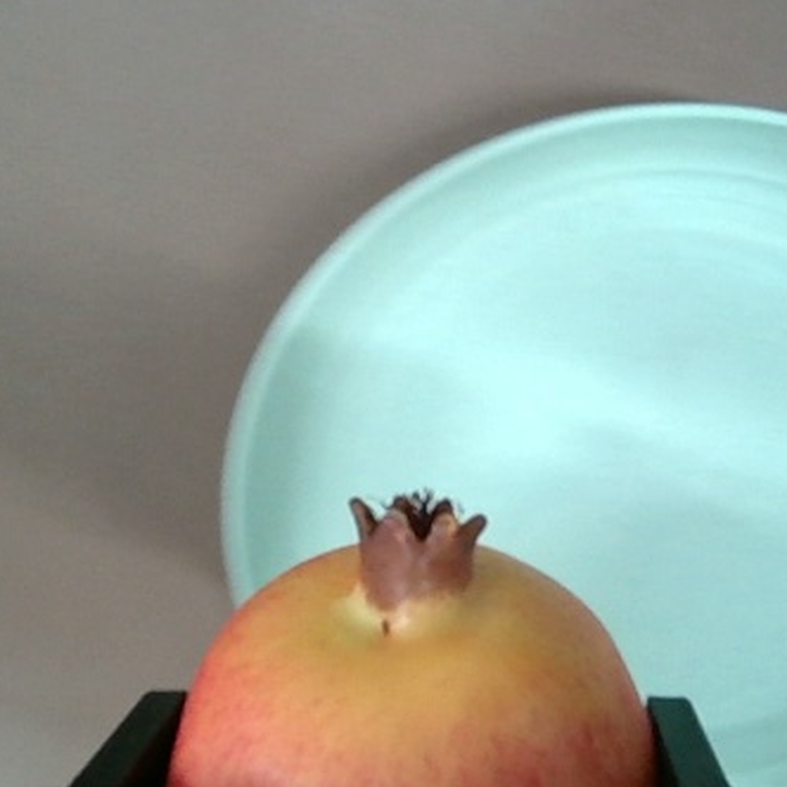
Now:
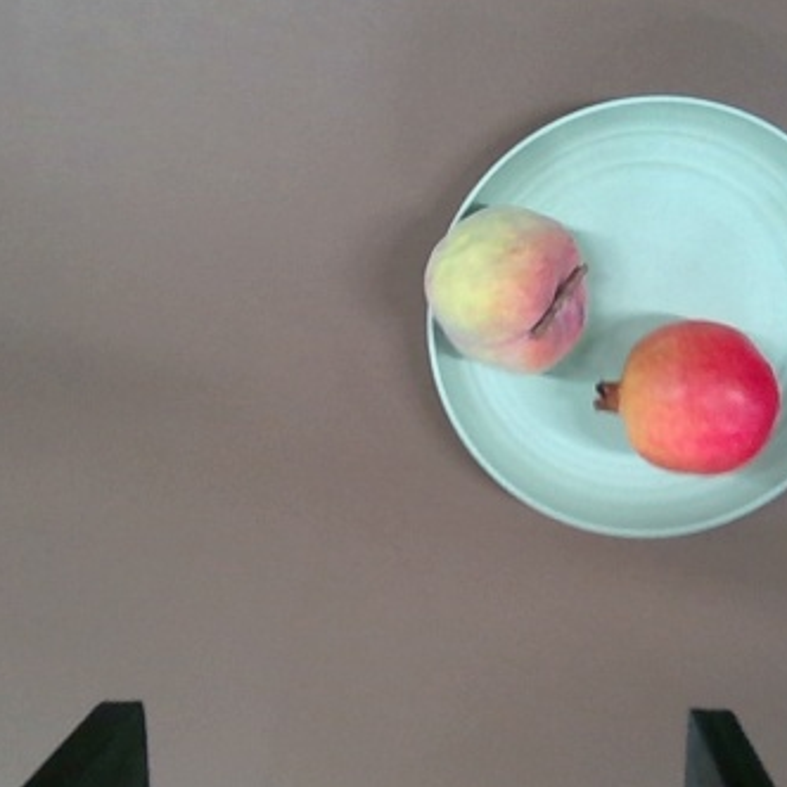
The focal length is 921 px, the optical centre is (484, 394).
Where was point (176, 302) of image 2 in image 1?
out of view
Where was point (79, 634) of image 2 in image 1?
out of view
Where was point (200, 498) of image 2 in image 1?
out of view
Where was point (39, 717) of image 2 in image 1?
out of view
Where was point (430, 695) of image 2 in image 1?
out of view
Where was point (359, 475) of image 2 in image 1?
[112, 688]
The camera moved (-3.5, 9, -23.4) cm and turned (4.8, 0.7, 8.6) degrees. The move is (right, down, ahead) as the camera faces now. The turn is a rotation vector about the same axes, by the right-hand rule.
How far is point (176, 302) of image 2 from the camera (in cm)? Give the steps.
Match in image 1: out of view, so can't triangulate
Depth ≈ 49.6 cm
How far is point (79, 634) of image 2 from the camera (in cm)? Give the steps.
Match in image 1: out of view, so can't triangulate
Depth ≈ 54.6 cm
